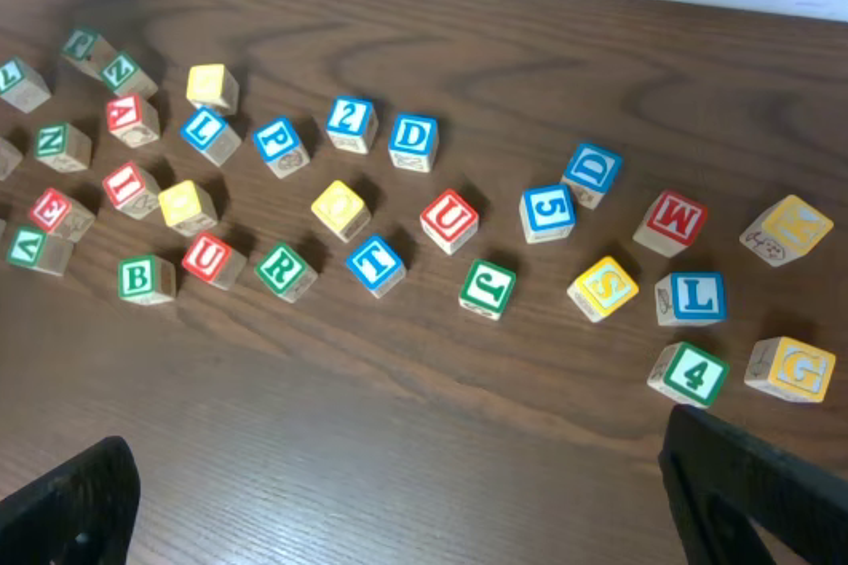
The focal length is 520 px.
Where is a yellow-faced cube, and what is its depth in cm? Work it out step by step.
Position in the image: (602, 288)
Edges: (580, 307), (625, 271)
Size in pixels = sqrt((625 - 580)**2 + (307 - 271)**2) = 58 px
Physical size ~ 3.6 cm
Depth = focal length * physical size / size in pixels = 520 * 3.6 / 58 = 32.3 cm
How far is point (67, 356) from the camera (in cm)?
41.8
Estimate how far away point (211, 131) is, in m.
0.408
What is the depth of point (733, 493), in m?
0.076
